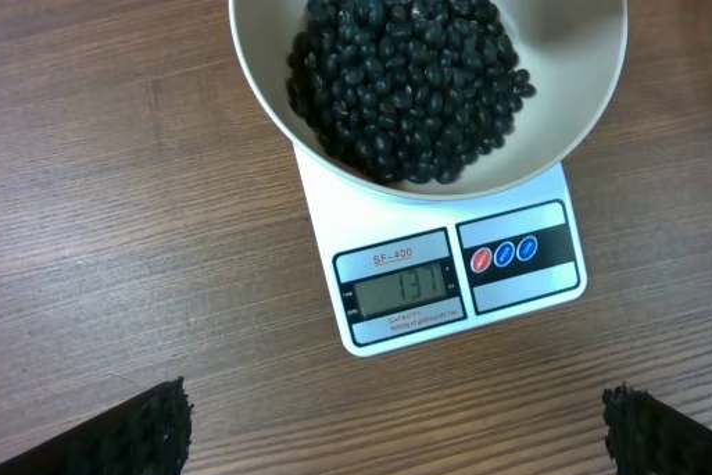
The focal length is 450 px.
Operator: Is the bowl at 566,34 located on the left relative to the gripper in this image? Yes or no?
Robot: No
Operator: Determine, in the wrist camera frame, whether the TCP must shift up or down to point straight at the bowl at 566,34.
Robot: Up
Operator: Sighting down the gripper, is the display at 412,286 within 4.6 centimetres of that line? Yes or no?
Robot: No
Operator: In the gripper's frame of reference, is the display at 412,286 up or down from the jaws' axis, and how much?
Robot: Down 6.1 centimetres
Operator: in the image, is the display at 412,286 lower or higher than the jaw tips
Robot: Higher
